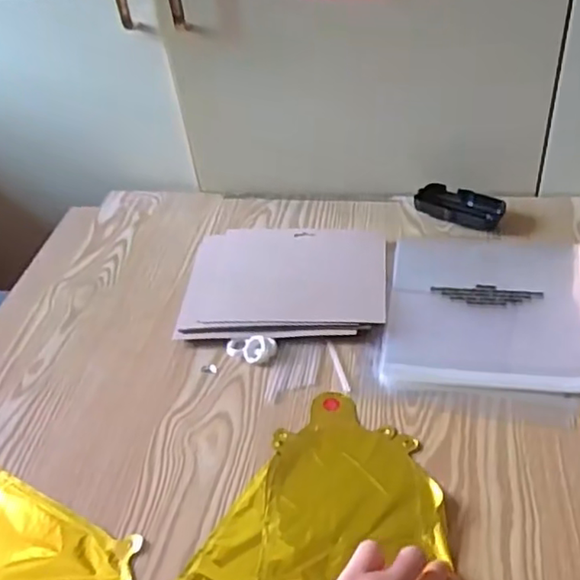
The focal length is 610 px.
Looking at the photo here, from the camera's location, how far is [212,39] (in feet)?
2.504

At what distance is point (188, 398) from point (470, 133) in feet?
1.692

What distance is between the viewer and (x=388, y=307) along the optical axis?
0.644m

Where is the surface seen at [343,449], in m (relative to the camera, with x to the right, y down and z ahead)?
(0.047, 0.140, 0.523)

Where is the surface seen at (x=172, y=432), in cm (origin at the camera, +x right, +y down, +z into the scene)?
(-10.8, 13.2, 55.9)

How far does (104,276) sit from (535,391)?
514 mm

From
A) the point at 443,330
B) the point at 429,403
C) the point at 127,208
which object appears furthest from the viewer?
the point at 127,208

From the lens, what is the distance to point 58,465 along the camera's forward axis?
54.6cm

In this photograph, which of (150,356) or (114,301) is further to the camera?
(114,301)

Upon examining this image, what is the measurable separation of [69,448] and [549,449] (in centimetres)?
42.6

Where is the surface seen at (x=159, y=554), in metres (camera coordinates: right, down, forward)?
(-0.101, 0.207, 0.468)

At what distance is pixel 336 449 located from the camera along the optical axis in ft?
1.719

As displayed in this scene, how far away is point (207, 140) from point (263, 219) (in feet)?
0.424

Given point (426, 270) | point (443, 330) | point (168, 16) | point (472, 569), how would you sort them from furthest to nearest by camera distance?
point (168, 16) → point (426, 270) → point (443, 330) → point (472, 569)

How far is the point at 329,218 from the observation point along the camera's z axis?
2.668ft

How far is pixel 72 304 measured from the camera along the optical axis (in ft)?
2.390

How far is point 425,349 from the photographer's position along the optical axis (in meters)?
0.599

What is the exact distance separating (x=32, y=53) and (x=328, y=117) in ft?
2.190

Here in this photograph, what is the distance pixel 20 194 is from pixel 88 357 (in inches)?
26.75

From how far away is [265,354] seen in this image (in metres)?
0.618

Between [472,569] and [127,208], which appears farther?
[127,208]

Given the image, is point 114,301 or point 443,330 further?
point 114,301

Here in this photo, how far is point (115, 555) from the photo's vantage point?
0.467 metres
